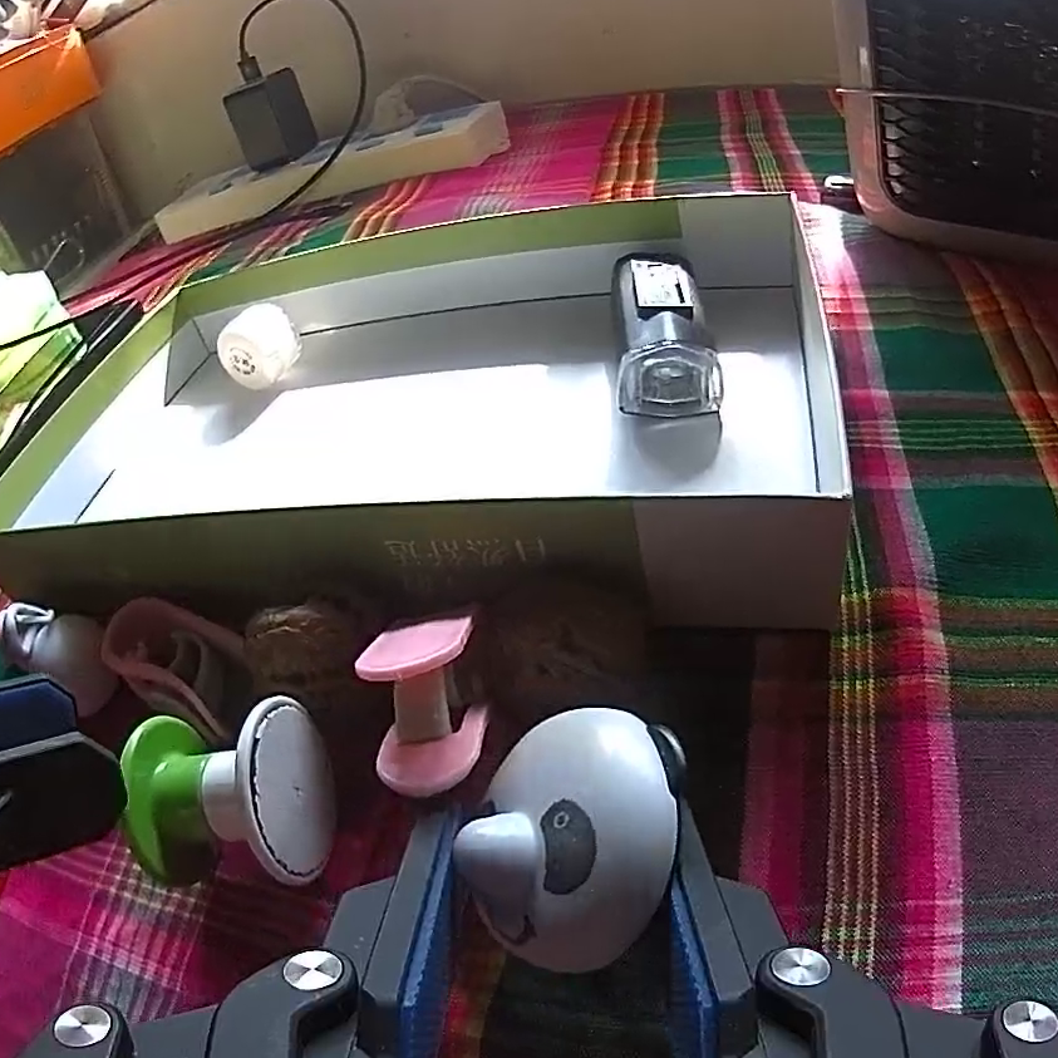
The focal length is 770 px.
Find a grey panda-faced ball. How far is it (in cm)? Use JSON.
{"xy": [567, 859], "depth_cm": 10.0}
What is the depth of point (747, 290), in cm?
23.3
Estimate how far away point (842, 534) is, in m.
0.127
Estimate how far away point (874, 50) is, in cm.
18.8
